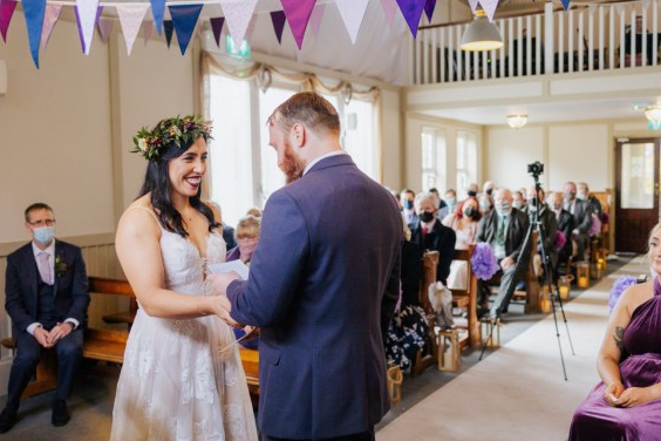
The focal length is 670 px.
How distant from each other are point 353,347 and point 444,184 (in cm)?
1085

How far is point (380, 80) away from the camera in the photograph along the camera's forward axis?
976 centimetres

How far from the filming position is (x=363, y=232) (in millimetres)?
1722

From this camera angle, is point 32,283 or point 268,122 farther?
point 32,283

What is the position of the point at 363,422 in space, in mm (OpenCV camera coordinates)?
(88, 533, 1766)

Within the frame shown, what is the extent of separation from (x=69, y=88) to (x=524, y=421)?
4.11 meters

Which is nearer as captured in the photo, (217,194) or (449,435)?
(449,435)

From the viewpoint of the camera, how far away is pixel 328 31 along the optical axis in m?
8.50

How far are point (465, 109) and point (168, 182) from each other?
852 centimetres

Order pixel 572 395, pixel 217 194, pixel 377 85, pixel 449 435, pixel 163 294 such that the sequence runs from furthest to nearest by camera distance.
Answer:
1. pixel 377 85
2. pixel 217 194
3. pixel 572 395
4. pixel 449 435
5. pixel 163 294

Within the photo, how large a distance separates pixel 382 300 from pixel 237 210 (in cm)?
540

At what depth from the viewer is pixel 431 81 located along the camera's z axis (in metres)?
10.7

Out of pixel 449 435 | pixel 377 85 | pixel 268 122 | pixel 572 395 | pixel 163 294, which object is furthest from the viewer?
pixel 377 85

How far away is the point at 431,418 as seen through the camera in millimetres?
4044

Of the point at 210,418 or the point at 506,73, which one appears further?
the point at 506,73

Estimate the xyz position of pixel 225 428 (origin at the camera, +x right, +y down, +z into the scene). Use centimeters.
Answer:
(-39, 77, 248)

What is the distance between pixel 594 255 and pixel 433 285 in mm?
5949

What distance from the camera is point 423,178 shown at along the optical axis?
11732 mm

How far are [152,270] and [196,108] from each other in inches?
178

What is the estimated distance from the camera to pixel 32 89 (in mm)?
4987

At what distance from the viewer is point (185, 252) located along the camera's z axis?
233 centimetres

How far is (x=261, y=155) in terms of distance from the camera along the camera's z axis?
7.64m

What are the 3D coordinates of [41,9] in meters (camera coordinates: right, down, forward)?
(-1.16, -0.84, 2.69)
